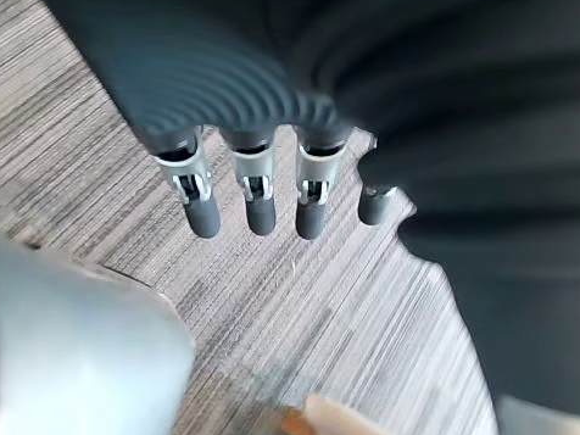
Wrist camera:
I need to know: is the point at x=162, y=221 over 30 cm from the camera?
yep
Depth of the point at x=252, y=291 minus depth of the point at x=498, y=327 in cm? Digits only.
53.9
Determine whether the point at x=118, y=397 is positioned at a distance of less than 5 cm from the camera.
nope
between the point at x=65, y=413 and the point at x=44, y=228 which is further from camera
point at x=44, y=228
